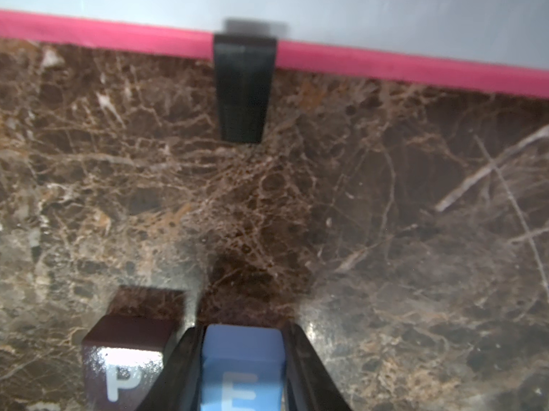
Check whether the block at <243, 354> sits less than 2.7 centimeters away from the jaw tips.
yes

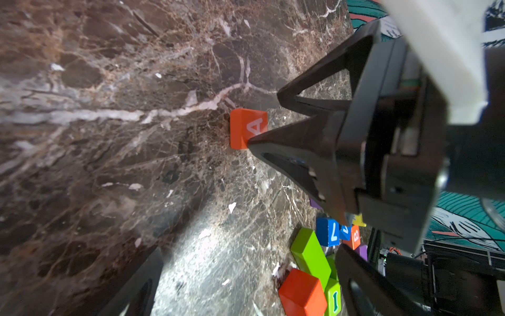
Check whether the blue cube at <342, 235> sits less than 8.6 centimeters away from the jaw tips.
no

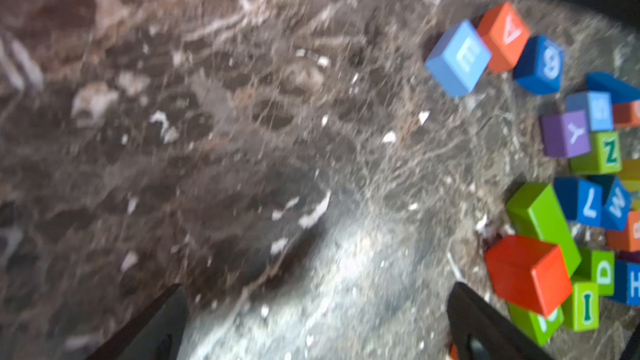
Check whether the block at <458, 58> sits less than 8 centimeters away from the jaw tips.
no

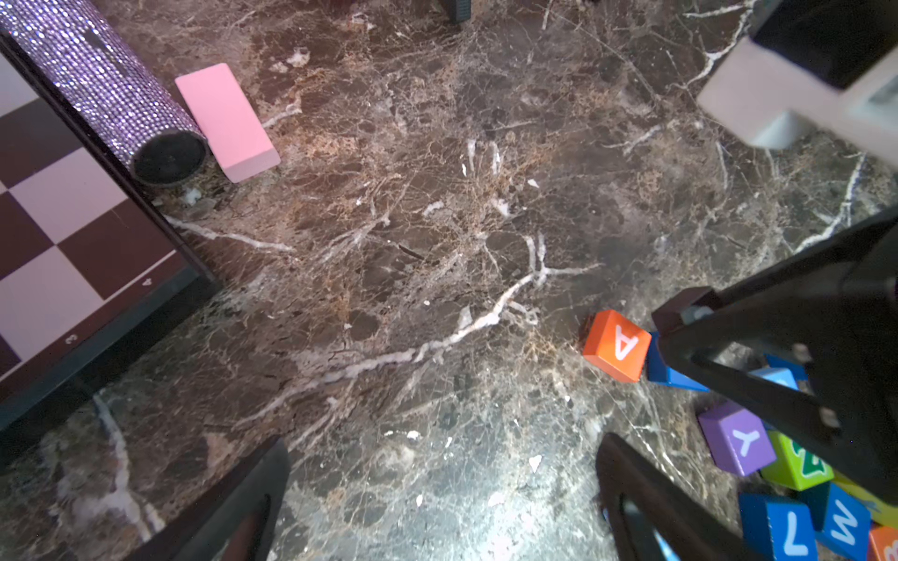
Check whether the glittery purple cylinder sits less than 34 centimeters away from the jaw tips.
yes

